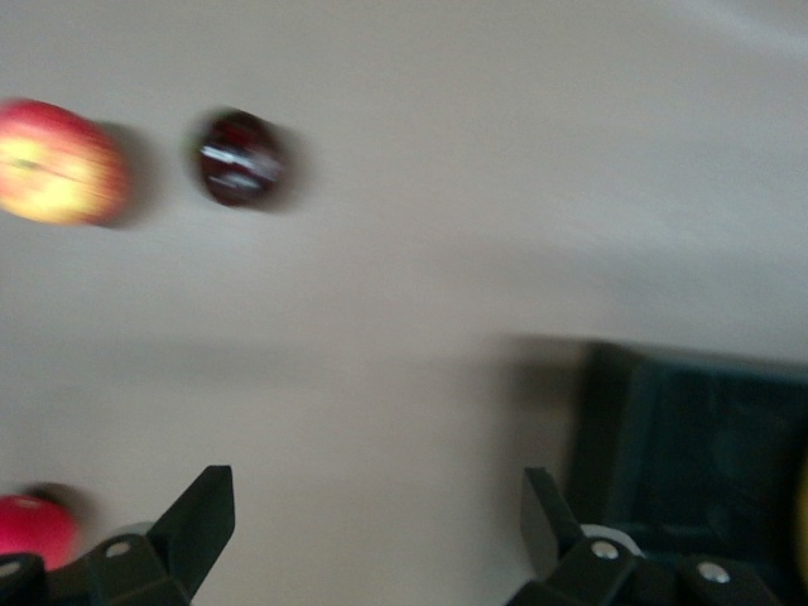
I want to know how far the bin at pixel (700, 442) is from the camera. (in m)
about 0.379 m
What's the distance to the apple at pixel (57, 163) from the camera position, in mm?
about 286 mm
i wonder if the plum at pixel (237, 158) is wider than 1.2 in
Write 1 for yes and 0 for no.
1
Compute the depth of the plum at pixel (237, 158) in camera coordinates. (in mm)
about 298 mm
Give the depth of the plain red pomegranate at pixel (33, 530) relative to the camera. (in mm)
about 338 mm
